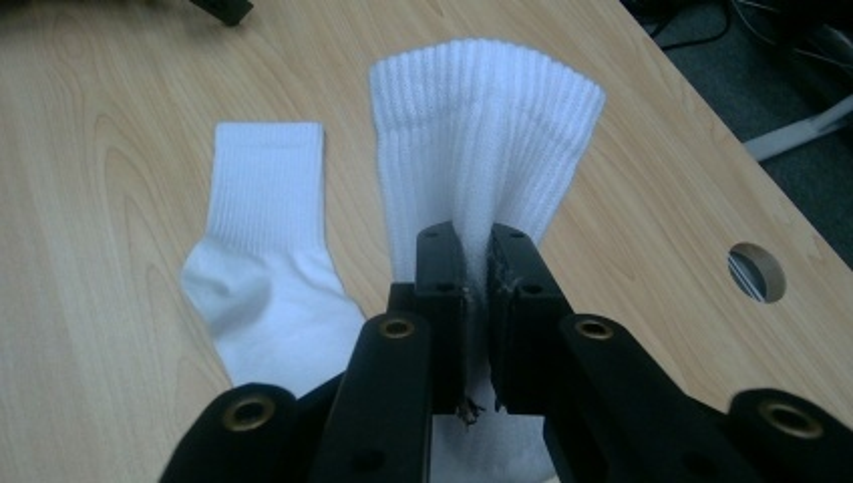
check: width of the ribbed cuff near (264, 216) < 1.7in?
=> no
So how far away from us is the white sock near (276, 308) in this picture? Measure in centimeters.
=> ~25.5cm
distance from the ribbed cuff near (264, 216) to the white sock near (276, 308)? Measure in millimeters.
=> ~62mm
